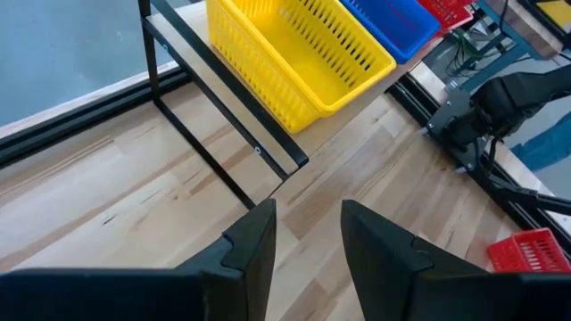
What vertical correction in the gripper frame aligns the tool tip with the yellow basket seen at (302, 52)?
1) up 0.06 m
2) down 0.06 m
1) up 0.06 m
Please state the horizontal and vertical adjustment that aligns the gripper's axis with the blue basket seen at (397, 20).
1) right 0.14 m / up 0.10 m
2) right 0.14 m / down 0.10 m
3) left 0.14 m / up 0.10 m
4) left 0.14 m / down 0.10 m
1) right 0.14 m / up 0.10 m
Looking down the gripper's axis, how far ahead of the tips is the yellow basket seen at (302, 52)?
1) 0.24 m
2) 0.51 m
1) 0.24 m
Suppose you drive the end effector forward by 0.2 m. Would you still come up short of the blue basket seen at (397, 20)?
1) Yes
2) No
1) Yes
